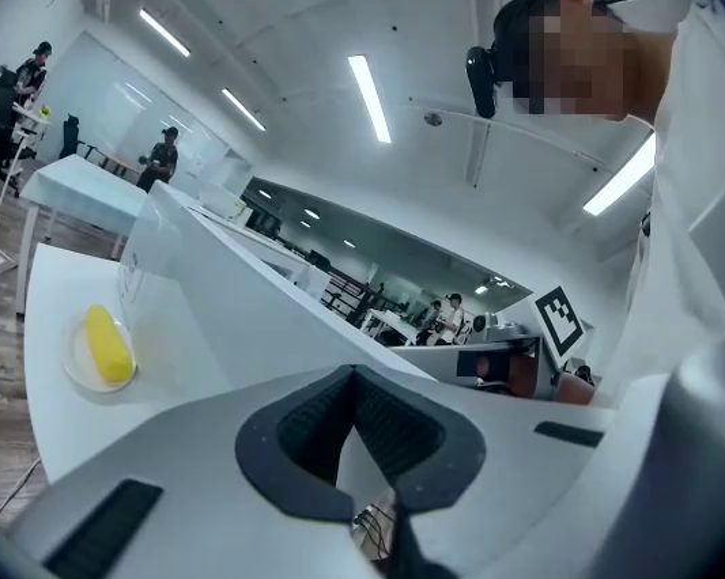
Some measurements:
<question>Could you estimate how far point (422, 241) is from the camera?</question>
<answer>approximately 329.0 centimeters</answer>
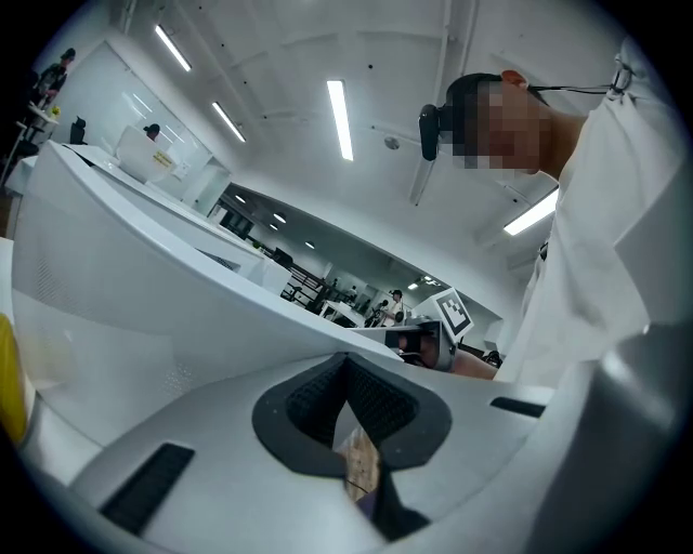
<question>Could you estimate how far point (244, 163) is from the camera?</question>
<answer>approximately 406.0 centimeters</answer>
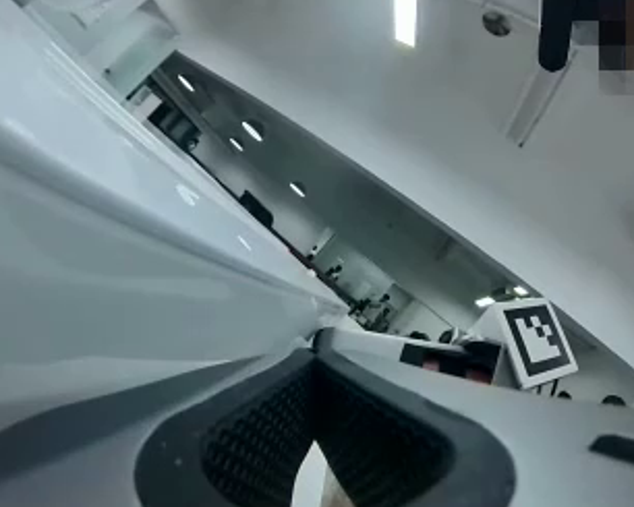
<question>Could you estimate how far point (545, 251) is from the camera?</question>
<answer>approximately 271.2 centimeters</answer>
